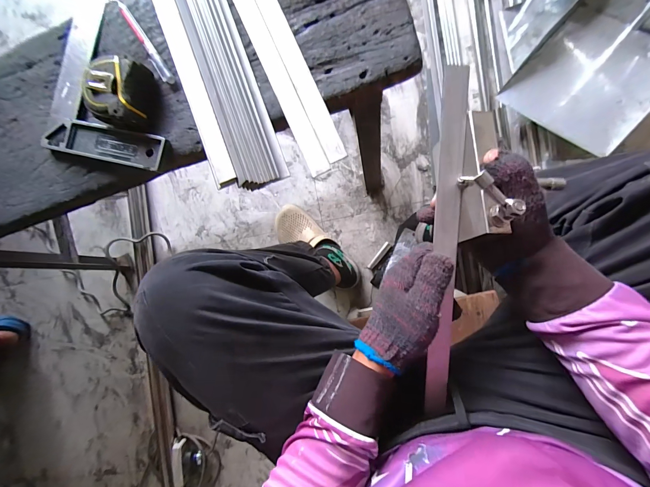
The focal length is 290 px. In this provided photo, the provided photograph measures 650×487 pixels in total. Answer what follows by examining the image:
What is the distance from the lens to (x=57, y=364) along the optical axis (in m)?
0.88

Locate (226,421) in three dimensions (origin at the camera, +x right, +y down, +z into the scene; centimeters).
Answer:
(-10.5, 18.9, 30.7)

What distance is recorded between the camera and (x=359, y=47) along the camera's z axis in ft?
1.16

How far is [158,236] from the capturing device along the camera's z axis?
0.81 meters

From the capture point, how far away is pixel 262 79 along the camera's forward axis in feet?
1.21

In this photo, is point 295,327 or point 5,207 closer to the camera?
point 295,327

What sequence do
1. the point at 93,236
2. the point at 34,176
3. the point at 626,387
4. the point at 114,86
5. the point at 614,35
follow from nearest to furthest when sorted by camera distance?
the point at 626,387 < the point at 114,86 < the point at 34,176 < the point at 614,35 < the point at 93,236

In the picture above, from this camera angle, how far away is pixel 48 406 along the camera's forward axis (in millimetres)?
855

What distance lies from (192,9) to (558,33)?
2.475ft

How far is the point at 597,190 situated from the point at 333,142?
303mm

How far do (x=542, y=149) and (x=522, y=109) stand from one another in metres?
0.11

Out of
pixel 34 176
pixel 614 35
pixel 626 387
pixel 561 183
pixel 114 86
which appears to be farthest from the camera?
pixel 614 35

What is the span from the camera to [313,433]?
284 mm

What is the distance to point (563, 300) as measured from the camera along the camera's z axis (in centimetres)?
25.9

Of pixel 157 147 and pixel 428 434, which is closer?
pixel 428 434

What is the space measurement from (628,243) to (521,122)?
1.688ft

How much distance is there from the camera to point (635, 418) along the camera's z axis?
231 mm

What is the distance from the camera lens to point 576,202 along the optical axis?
0.34 meters

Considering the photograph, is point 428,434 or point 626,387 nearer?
point 626,387

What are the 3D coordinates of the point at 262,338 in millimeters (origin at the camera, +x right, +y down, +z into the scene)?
(-67, 101, 308)

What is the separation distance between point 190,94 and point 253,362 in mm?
338

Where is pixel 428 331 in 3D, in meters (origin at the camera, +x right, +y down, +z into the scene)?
(0.096, 0.082, 0.269)

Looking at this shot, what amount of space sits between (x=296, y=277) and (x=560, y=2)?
878 mm
